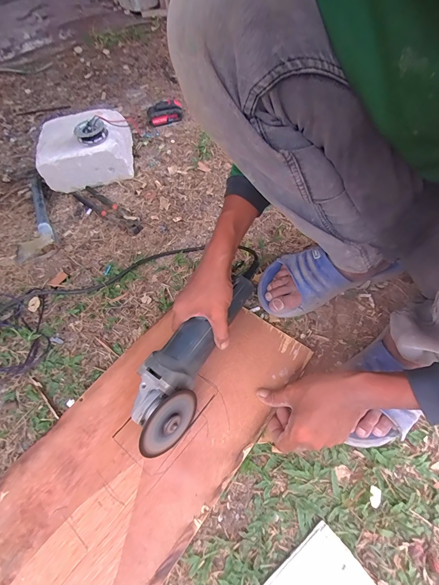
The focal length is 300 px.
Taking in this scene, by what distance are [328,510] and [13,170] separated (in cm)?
108.7

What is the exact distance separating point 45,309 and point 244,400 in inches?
15.80

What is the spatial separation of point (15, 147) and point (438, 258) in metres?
1.14

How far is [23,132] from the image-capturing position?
97.8 cm

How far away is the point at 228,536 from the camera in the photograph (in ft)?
1.23

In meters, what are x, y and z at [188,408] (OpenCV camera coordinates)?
(-0.043, 0.161, 0.412)

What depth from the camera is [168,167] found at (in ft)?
2.61

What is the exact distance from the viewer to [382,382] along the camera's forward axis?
340 millimetres

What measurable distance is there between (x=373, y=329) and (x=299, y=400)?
0.727 ft

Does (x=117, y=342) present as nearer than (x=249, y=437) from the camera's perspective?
No

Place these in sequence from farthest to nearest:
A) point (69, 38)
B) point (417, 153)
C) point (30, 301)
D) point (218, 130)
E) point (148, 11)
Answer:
1. point (148, 11)
2. point (69, 38)
3. point (30, 301)
4. point (218, 130)
5. point (417, 153)

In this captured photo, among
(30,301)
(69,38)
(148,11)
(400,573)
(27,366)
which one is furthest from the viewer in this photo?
(148,11)

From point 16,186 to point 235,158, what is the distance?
2.504ft

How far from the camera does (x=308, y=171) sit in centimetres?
30.8

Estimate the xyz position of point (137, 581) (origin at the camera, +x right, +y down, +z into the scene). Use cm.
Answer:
(-9.4, 33.4, 34.4)

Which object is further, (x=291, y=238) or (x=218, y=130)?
(x=291, y=238)

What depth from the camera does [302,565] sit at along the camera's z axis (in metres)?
0.35

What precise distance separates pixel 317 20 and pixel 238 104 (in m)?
0.08

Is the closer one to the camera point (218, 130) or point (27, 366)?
point (218, 130)

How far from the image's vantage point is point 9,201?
2.535 feet

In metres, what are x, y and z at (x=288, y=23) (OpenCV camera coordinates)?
(0.049, -0.191, 0.211)

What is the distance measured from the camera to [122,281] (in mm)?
580

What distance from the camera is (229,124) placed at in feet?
0.87
